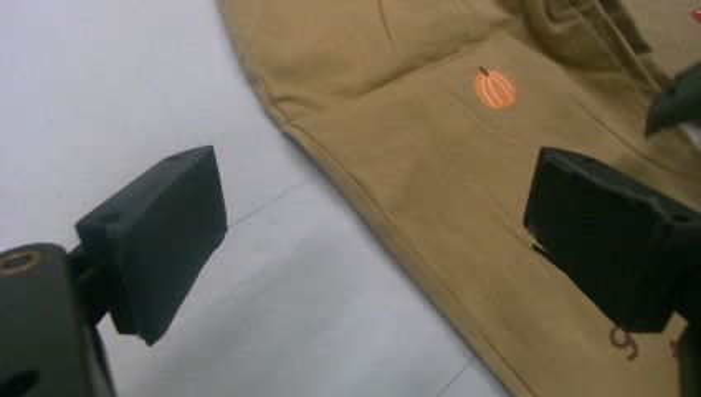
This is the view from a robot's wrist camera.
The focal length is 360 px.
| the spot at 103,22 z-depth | 18 centimeters |
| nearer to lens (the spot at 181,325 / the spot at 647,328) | The spot at 647,328 |
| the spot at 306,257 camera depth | 14 centimeters |
